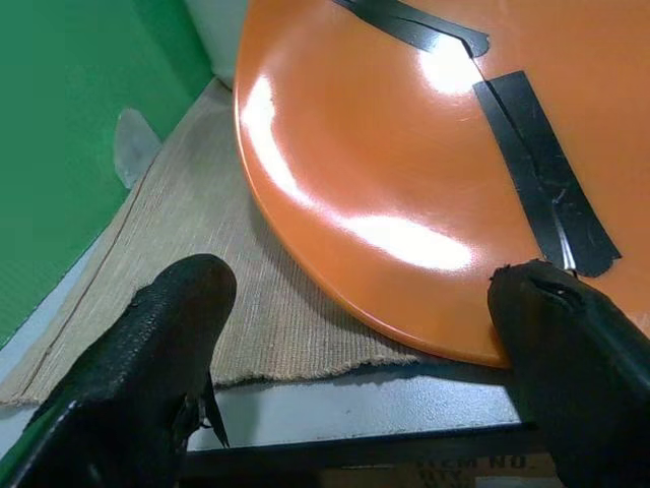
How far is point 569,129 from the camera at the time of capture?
13.5 cm

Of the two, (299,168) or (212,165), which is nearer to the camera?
(299,168)

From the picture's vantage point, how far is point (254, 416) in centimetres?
12.0

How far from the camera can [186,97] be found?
292mm

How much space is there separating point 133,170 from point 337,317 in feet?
0.56

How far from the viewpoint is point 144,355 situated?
0.06m

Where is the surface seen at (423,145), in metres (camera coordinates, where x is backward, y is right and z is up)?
(-0.145, 0.034, 0.034)

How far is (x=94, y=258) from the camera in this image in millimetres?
201

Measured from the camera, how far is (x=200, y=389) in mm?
82

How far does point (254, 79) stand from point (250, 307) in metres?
0.09

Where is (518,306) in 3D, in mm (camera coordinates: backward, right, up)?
(-87, 40, -13)

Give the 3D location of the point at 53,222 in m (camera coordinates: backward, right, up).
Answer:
(-0.192, -0.127, 0.010)

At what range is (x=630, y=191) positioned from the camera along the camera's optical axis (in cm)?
11.9

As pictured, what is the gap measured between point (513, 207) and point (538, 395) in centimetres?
6.3

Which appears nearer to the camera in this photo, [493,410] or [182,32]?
[493,410]

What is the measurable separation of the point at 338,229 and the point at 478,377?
57 millimetres

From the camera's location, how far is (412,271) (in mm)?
119

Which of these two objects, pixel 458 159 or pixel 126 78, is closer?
pixel 458 159

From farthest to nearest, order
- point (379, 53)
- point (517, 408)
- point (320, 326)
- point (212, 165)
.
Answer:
point (212, 165)
point (379, 53)
point (320, 326)
point (517, 408)

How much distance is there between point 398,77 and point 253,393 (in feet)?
0.42

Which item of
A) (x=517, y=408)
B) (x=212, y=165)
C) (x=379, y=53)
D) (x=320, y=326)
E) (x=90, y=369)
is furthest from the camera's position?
(x=212, y=165)

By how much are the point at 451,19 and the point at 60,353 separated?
20.2 cm

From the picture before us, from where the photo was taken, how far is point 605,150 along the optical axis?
12.8cm
